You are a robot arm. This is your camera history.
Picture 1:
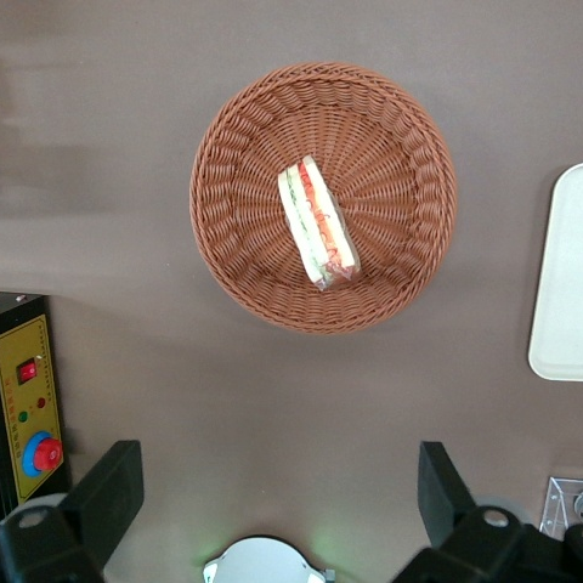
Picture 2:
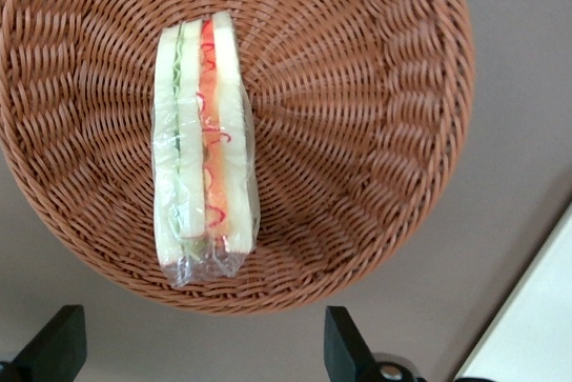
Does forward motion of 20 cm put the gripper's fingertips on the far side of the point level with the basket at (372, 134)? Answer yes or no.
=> Yes
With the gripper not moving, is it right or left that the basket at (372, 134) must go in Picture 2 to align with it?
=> Left
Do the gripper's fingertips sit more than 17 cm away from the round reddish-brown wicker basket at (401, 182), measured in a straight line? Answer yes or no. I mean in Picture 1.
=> Yes
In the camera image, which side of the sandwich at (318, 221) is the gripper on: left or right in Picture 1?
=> Left
